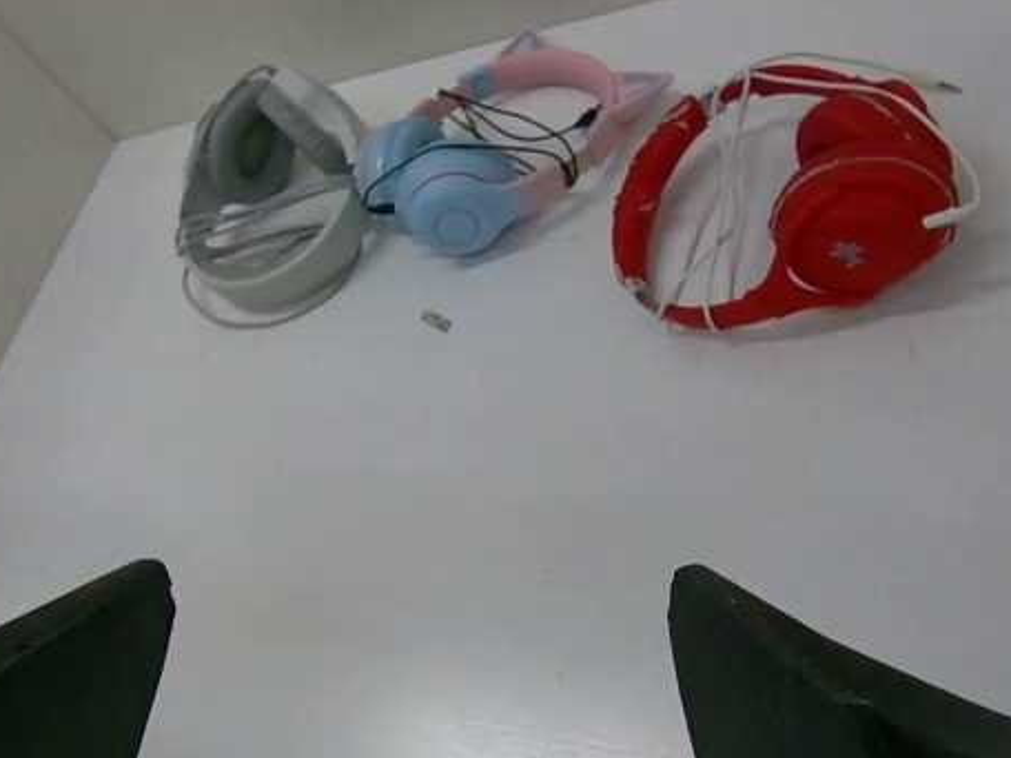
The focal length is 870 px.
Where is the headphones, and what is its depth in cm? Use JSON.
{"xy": [457, 193], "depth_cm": 60.5}
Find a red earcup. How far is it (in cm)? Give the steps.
Position in the image: (845, 222)
Endpoints: (827, 153), (904, 273)
Apparent size = sqrt((904 - 827)^2 + (273 - 153)^2) = 143 px
Actual size: about 7.5 cm
Distance from the camera = focal length * actual size / apparent size = 870 * 7.5 / 143 = 45.6 cm
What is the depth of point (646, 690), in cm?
45.3
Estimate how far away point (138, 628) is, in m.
0.134
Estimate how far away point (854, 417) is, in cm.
46.9
